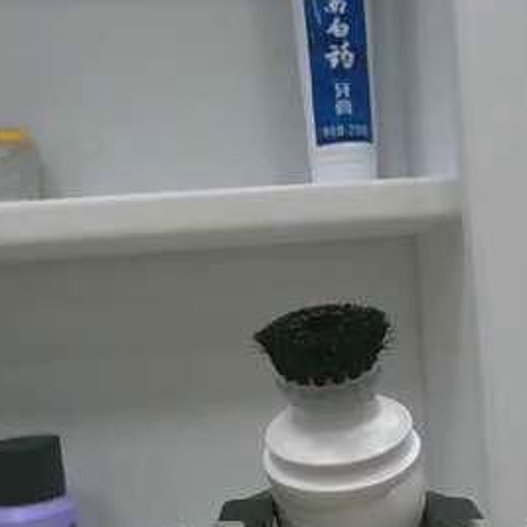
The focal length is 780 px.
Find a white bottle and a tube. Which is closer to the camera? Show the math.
White bottle: at (340, 474), depth ≈ 18.9 cm
Tube: at (332, 14), depth ≈ 36.7 cm
Compare the depths: 18.9 < 36.7
Closer to the camera: white bottle
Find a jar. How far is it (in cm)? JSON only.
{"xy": [2, 164], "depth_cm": 38.3}
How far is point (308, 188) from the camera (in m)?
0.337
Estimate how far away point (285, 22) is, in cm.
39.8
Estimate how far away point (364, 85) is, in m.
0.368
